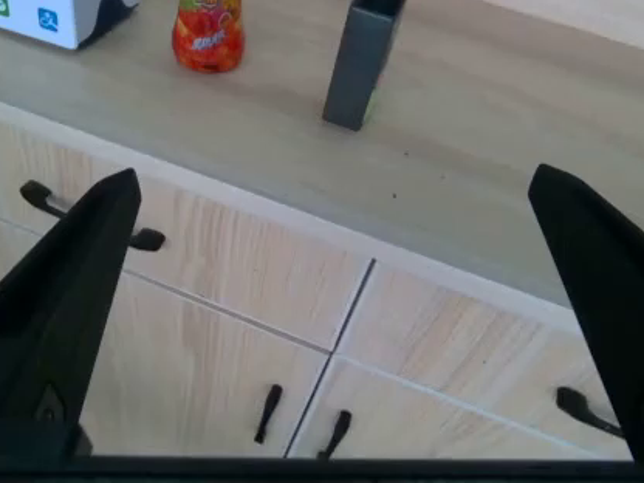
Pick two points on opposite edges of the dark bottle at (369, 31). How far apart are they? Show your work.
Actual span ~ 3.4 cm
Edge pixels: (346, 24), (391, 39)
Span in the image = sqrt((391 - 346)**2 + (39 - 24)**2) = 47 px
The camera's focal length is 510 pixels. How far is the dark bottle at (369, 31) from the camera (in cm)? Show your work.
Depth = focal length * actual span / span in the image = 510 * 3.4 / 47 = 36.9 cm
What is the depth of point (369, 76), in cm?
37.7
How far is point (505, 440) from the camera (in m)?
0.47
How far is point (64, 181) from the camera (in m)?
0.41
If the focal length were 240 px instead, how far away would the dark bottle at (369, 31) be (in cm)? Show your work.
Depth = focal length * actual span / span in the image = 240 * 3.4 / 47 = 17.4 cm
